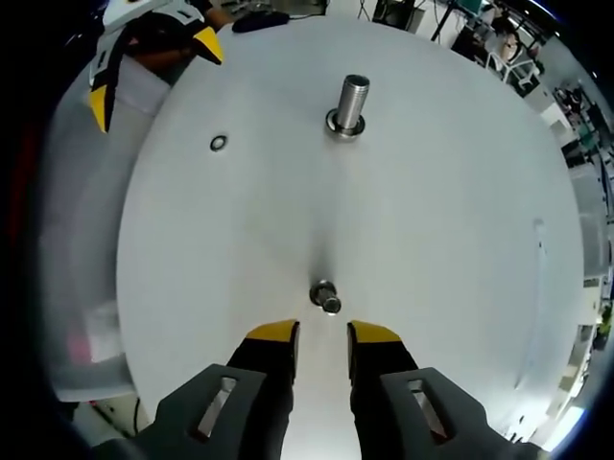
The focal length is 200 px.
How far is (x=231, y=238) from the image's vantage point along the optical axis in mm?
154

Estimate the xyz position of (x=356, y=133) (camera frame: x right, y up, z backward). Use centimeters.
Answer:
(3.6, 8.7, -15.8)

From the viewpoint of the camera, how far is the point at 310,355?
0.461ft

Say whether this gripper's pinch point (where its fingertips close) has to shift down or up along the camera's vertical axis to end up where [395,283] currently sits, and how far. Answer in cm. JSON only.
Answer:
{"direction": "up", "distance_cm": 2.2}

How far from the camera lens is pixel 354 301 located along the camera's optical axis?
14.9 cm

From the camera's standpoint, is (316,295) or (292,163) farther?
(292,163)

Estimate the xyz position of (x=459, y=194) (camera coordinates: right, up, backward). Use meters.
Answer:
(0.151, 0.042, -0.172)

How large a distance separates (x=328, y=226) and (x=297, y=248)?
0.03m

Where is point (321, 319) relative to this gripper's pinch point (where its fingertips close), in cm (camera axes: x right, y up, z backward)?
(0.2, -0.3, -2.1)

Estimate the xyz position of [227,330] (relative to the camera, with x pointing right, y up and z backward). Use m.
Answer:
(-0.070, -0.077, -0.141)

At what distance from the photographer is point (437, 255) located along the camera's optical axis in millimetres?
159

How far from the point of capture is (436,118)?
19.1 cm

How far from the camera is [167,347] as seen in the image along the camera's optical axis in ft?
0.44

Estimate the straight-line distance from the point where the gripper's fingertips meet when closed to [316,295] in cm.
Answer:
2.6

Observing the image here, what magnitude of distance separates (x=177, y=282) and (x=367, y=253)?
0.17 m

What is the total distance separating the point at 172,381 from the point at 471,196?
0.37 metres

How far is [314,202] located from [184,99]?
9.11 inches

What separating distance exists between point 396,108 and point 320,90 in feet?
0.29

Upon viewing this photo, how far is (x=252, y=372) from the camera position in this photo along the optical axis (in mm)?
62

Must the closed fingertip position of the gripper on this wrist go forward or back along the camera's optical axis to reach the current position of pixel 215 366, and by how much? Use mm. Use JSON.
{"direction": "back", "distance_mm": 65}

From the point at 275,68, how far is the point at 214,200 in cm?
19.0

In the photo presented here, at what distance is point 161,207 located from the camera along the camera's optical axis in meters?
0.16

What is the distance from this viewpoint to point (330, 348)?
142 millimetres

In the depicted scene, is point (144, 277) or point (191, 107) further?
point (191, 107)
